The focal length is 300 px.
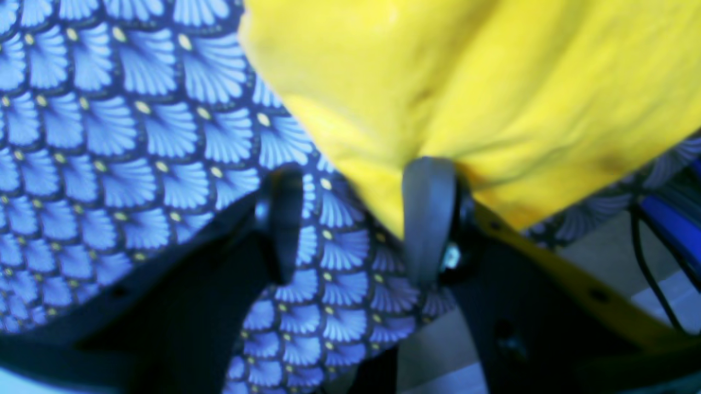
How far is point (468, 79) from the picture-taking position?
3.85 inches

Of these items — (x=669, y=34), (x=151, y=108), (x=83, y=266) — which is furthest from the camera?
(x=83, y=266)

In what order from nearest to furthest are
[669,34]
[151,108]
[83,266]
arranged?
[669,34] < [151,108] < [83,266]

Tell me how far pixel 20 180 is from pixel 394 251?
0.652ft

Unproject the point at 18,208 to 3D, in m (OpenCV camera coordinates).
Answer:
(-0.187, 0.004, 0.161)

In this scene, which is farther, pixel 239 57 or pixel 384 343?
pixel 384 343

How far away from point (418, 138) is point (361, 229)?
0.187 ft

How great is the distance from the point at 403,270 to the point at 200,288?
10.6 centimetres

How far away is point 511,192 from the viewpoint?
0.398 ft

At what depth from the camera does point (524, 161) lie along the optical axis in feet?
0.367

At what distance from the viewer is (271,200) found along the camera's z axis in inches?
3.37

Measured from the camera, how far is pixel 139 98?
0.127 meters

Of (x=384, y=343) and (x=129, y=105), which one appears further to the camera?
(x=384, y=343)

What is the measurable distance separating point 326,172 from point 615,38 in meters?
0.113

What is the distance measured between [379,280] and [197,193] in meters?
0.102

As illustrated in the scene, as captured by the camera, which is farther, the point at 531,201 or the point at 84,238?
the point at 84,238

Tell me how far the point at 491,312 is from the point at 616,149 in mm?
89

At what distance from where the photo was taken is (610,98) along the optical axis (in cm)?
10.4

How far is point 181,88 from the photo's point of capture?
0.123m

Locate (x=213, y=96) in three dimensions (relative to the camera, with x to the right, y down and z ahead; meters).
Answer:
(-0.059, -0.043, 0.123)

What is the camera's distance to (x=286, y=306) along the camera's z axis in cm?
17.4

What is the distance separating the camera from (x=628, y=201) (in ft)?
0.423

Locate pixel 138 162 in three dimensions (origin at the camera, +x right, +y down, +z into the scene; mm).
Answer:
(-104, -18, 141)
